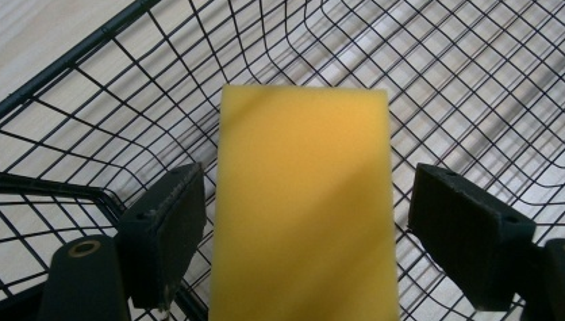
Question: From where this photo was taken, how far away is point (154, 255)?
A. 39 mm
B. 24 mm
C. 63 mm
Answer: C. 63 mm

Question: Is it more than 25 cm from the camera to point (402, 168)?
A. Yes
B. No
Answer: B. No

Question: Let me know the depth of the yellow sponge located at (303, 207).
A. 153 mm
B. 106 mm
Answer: B. 106 mm

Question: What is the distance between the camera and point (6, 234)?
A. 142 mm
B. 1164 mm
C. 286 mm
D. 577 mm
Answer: A. 142 mm

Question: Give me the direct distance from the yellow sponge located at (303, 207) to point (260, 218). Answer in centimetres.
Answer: 1.6 cm

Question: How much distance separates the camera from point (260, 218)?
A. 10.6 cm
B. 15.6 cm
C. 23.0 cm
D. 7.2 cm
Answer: A. 10.6 cm

